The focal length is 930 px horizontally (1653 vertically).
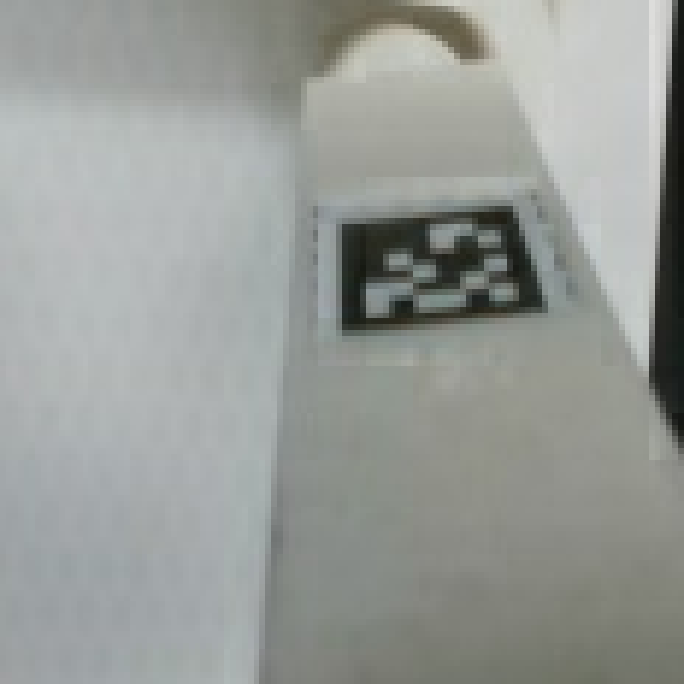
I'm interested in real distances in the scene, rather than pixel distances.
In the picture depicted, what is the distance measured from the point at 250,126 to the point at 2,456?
6.0 centimetres

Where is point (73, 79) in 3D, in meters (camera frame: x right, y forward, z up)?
(-0.049, 0.178, 0.027)

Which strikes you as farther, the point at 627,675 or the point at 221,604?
the point at 221,604

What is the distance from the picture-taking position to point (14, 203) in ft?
0.593

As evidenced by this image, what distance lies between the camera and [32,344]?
0.184m

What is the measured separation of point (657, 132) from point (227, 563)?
9.6 centimetres

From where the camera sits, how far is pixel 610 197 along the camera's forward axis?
15.9 cm

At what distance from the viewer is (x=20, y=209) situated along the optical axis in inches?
7.12

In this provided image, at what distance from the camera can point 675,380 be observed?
0.636ft

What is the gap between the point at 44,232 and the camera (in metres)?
0.182

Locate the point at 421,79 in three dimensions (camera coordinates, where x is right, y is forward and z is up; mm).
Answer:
(14, 160, 26)

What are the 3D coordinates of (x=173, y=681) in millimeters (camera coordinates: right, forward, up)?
(-34, 194, -39)

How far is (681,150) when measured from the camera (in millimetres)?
188

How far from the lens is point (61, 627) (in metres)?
0.192

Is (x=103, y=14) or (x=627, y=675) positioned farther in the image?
(x=103, y=14)

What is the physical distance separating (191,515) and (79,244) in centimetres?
3.7

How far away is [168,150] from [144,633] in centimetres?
5.6

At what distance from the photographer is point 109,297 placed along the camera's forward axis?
0.184m

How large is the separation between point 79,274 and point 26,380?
0.016 meters

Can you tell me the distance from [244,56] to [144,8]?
0.019 m
